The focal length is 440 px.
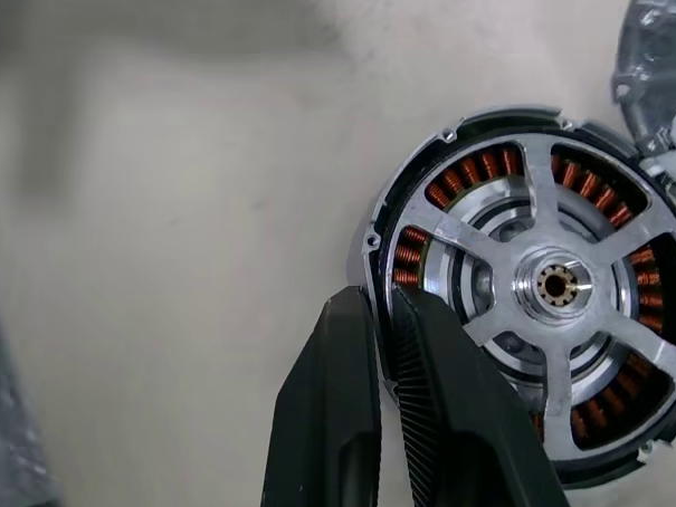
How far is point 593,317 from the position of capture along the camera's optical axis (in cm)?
9.9

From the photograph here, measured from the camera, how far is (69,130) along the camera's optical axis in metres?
0.129

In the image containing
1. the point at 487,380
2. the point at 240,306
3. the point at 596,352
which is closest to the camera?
the point at 487,380

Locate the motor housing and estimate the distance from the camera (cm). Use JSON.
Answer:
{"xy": [462, 174], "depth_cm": 10.8}

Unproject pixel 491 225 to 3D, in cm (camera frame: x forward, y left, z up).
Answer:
(10.6, -3.6, 0.7)

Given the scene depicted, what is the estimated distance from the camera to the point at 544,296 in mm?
98

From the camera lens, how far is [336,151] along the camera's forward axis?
13.7cm

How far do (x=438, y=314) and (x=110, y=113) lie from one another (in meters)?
0.114

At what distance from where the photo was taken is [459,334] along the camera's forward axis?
0.246ft

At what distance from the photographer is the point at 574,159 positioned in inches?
4.28

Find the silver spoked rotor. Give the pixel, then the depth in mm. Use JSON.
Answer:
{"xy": [562, 281], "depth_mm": 99}

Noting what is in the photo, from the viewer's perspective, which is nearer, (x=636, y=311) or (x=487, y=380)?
(x=487, y=380)

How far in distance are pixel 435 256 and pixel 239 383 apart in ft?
0.209

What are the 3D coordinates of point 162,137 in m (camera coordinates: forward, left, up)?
(0.132, 0.053, 0.035)

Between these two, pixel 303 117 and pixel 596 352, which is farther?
pixel 303 117

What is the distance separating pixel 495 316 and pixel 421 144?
43 millimetres

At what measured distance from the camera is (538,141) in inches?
4.16

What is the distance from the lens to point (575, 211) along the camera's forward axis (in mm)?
107
